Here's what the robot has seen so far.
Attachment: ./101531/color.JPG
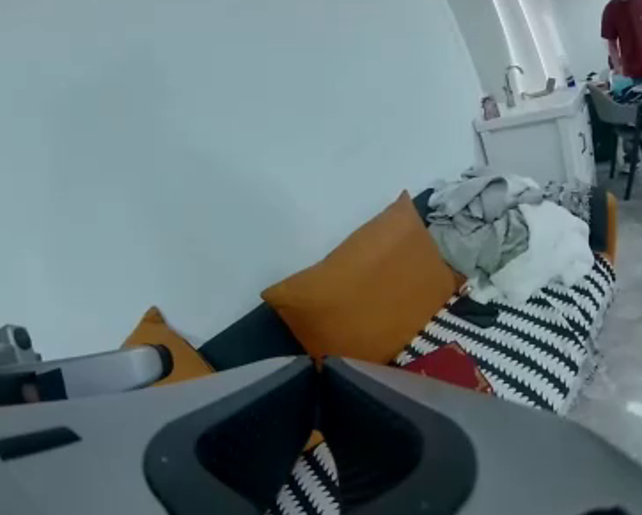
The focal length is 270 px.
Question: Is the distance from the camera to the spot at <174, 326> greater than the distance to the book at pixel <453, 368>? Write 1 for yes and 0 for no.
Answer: 1

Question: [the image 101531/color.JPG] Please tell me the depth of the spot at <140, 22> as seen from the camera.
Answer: ~50 cm.

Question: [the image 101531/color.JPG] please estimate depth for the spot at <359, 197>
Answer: ~92 cm.

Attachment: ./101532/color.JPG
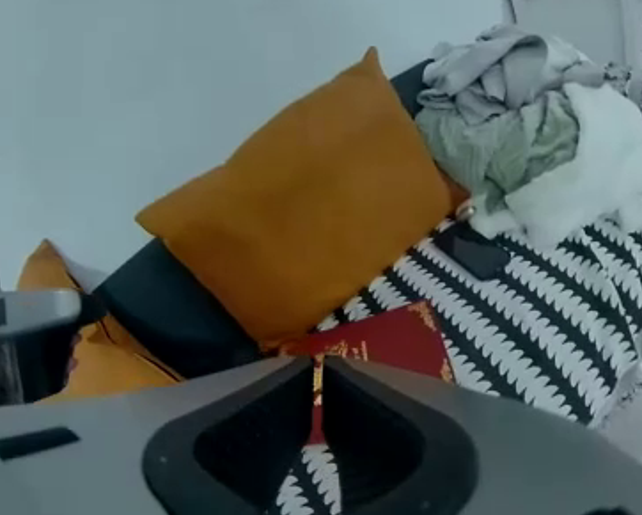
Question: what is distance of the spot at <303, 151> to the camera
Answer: ~40 cm.

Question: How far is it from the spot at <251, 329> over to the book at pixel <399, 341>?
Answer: ~29 cm.

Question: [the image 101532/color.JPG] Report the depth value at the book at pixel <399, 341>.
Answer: ~37 cm.

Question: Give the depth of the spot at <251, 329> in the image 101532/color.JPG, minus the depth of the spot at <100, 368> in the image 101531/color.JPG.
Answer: 41 cm.

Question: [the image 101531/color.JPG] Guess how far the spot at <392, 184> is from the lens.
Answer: ~98 cm.

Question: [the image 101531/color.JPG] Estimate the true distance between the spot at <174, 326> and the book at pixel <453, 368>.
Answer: ~72 cm.

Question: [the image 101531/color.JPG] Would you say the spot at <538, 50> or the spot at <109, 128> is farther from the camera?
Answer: The spot at <538, 50>.

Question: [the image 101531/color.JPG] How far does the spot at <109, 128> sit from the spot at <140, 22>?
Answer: ~33 cm.

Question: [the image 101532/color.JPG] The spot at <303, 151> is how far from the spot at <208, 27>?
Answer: ~36 cm.

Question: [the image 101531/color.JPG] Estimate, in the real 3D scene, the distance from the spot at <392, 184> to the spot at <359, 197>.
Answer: ~17 cm.

